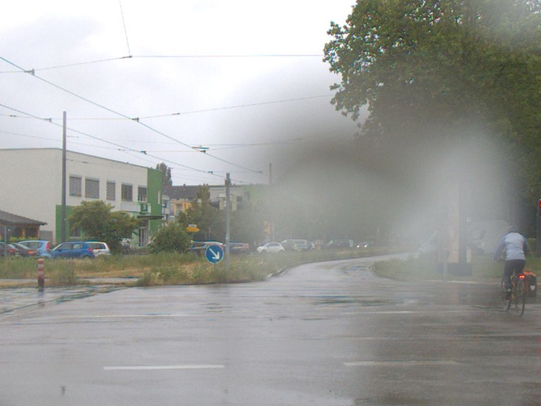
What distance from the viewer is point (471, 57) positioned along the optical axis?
153ft

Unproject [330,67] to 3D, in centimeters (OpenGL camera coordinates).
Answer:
(315, 679, -5177)

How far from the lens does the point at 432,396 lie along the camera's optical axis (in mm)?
9590

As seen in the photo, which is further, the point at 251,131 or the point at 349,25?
the point at 349,25

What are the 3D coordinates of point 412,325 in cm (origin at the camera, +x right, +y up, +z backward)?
(240, -197, -1662)

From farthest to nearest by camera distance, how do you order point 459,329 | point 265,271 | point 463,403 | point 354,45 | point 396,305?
point 354,45 → point 265,271 → point 396,305 → point 459,329 → point 463,403

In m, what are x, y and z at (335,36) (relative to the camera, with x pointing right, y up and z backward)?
(3.40, 8.36, -51.65)

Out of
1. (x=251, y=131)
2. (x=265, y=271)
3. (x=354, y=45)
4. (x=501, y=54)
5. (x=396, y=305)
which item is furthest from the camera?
(x=354, y=45)

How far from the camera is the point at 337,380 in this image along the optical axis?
10.5 metres

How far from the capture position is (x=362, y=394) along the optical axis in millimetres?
9700

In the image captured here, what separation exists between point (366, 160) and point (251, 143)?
22.3 meters

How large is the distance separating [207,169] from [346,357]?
65.4 feet

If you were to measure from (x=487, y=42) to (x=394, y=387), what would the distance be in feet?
150

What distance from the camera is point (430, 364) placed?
39.2 ft

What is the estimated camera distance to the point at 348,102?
49764mm

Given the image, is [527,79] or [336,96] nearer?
[527,79]

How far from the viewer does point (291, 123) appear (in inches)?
1263

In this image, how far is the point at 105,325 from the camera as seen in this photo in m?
16.4

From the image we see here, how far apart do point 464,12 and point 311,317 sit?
3077 centimetres

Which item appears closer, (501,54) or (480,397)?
(480,397)

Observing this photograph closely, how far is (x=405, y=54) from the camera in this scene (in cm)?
5149

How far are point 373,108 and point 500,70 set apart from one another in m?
6.33

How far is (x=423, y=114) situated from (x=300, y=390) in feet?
122
